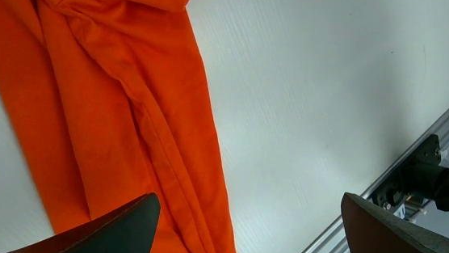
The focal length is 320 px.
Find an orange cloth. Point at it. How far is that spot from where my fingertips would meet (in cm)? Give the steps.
Where the fingertips would meet: pixel (248, 199), depth ≈ 14.9 cm
Orange cloth: pixel (98, 73), depth ≈ 26.4 cm
Forward = object depth − fingertip depth = 26.4 − 14.9 = 11.5 cm
Right of the fingertips ≈ -12.7 cm
Down from the fingertips ≈ -9.2 cm
Straight-line distance = √(forward² + right² + down²) = √(11.5² + (-12.7)² + (-9.2)²) = 19.4 cm
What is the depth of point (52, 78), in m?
0.253
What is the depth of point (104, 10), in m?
0.252
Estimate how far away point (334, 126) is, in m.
0.460
